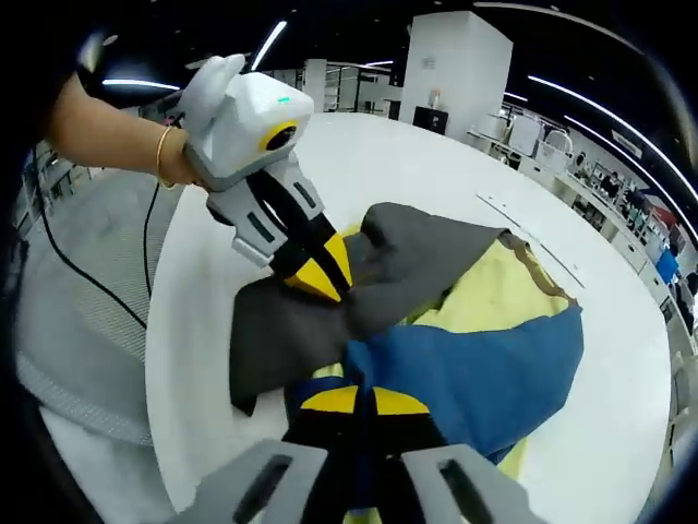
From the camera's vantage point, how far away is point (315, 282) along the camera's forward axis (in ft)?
0.552

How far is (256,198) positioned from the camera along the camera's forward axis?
0.482 ft

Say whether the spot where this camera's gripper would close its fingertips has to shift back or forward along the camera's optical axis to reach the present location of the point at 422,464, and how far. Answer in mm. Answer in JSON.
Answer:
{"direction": "back", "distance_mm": 78}

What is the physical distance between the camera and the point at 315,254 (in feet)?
0.594

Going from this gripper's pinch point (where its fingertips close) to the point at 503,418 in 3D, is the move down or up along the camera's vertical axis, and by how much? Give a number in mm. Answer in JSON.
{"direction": "down", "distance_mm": 38}

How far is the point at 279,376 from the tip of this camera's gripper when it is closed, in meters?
0.065

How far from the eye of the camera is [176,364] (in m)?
0.140

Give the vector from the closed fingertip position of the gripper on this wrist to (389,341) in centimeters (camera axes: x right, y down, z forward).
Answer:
(0.8, -1.7, 1.5)

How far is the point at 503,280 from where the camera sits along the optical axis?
22.3 cm

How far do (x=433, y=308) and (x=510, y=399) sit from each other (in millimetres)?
102

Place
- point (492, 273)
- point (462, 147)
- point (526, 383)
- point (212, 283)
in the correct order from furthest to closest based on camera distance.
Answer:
point (462, 147) > point (492, 273) > point (212, 283) > point (526, 383)

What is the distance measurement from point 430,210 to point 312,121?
3.289 feet

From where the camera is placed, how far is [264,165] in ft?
0.452

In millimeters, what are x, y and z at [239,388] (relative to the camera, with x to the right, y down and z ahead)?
(-83, 74, 131)

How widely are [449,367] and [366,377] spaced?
0.185 feet

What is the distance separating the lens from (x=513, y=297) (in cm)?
20.6

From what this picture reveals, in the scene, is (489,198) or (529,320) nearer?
(529,320)

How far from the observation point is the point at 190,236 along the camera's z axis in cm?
25.9

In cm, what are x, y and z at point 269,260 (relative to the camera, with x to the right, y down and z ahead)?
(-6.2, -1.4, 15.1)

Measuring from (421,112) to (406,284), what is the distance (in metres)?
2.875

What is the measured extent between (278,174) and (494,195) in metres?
0.457

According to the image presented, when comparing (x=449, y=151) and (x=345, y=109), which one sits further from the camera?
(x=345, y=109)

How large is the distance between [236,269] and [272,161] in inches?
5.04

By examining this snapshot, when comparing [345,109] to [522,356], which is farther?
[345,109]

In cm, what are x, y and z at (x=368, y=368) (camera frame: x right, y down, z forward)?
(0.5, 5.3, 13.2)

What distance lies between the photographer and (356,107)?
4512 mm

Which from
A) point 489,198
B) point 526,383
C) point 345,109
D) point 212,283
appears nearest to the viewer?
point 526,383
